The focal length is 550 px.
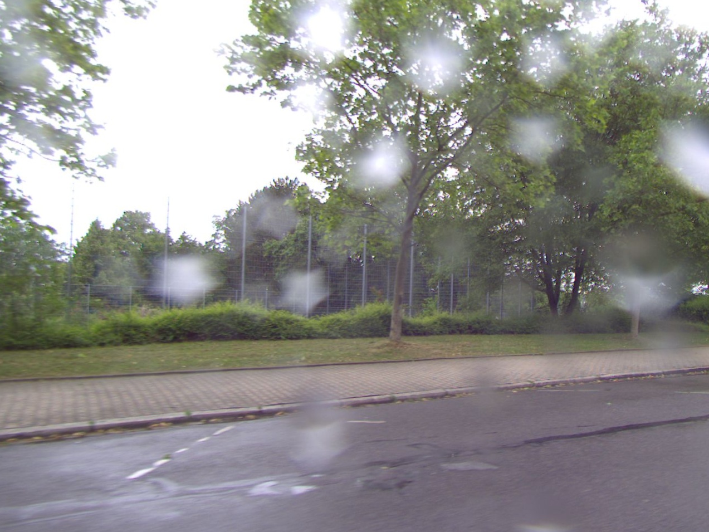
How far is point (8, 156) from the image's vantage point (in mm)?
14070

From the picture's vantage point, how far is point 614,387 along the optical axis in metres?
9.49

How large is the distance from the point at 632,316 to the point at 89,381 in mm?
17522

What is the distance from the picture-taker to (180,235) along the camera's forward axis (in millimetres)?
45745

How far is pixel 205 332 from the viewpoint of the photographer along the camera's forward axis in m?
15.2

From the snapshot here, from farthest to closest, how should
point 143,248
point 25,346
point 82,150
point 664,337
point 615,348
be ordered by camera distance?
point 143,248 → point 664,337 → point 615,348 → point 82,150 → point 25,346

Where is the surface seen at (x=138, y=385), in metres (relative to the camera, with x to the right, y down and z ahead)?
(-3.34, 1.80, 8.87)

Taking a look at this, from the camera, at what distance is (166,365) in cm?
1059

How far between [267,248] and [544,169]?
39355 mm

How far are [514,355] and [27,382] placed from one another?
10227 mm

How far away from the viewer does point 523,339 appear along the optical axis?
16734 millimetres

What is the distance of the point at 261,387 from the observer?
8878 millimetres

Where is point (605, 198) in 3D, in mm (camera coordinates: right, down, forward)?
(7874, -2060, 16626)

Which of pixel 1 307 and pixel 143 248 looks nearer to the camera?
pixel 1 307

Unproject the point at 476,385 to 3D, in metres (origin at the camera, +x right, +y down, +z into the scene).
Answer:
(2.23, 2.10, 9.74)

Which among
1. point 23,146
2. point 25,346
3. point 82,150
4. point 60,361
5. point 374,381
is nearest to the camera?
point 374,381

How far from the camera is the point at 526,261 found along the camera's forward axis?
2086 cm

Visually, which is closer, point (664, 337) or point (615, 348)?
point (615, 348)

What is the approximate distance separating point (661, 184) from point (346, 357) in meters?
12.3

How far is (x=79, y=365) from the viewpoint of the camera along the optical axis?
10.2m

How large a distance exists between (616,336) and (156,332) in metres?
14.8

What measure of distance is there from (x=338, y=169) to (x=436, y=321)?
627 cm

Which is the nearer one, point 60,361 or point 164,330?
point 60,361
